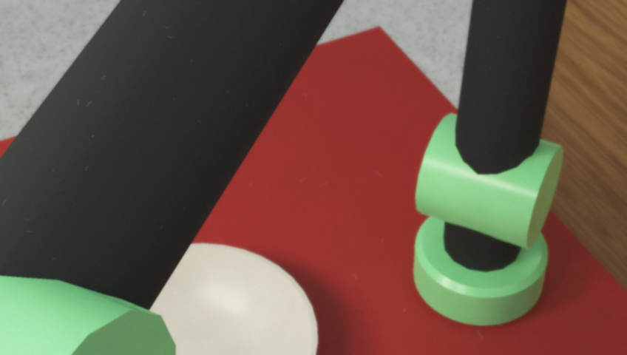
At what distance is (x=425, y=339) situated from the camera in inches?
26.47

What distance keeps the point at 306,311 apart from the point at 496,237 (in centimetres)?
12.4

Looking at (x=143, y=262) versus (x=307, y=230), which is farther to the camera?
(x=307, y=230)

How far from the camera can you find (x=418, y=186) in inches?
24.95

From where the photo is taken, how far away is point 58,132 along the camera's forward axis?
9.47 inches

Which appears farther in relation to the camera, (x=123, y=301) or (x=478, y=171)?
(x=478, y=171)

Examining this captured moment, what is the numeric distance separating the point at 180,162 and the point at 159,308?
1.477 ft

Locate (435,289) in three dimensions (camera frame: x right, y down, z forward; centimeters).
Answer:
(7.8, 7.1, 67.2)

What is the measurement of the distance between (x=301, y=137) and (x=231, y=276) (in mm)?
172

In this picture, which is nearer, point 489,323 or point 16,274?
point 16,274

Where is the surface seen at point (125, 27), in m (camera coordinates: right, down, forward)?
(-0.046, -0.036, 0.256)

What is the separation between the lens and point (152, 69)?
248 millimetres

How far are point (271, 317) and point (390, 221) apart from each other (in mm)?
129

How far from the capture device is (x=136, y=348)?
226 millimetres

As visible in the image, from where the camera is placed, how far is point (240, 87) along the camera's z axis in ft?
0.848

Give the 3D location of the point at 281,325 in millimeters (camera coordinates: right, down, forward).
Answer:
(-20, 93, 661)

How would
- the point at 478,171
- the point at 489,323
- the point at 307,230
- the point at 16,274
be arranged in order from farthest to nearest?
the point at 307,230, the point at 489,323, the point at 478,171, the point at 16,274

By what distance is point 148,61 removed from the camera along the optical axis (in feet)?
0.817

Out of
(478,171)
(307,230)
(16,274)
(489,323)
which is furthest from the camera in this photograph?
(307,230)

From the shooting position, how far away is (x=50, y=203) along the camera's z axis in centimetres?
23.0

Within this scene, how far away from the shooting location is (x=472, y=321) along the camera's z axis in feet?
2.208

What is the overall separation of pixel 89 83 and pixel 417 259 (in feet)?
1.506

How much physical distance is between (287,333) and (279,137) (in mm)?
209
